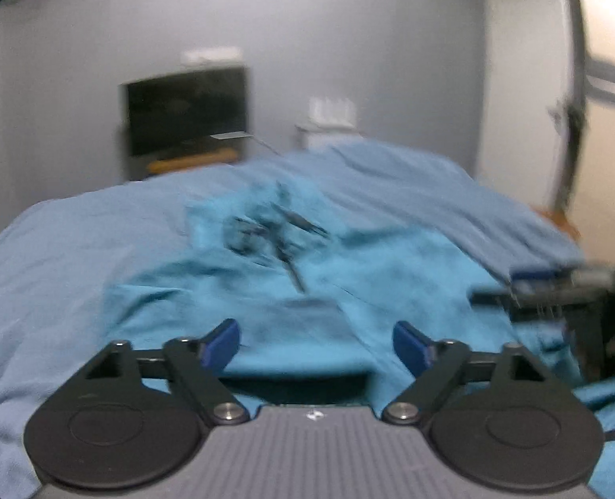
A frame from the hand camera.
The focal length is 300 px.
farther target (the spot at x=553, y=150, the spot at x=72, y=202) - the spot at x=553, y=150
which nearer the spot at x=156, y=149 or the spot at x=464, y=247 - the spot at x=464, y=247
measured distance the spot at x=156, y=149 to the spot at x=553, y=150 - 2.8 m
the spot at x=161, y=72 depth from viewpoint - 1.5 m
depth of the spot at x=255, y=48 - 1.6 m
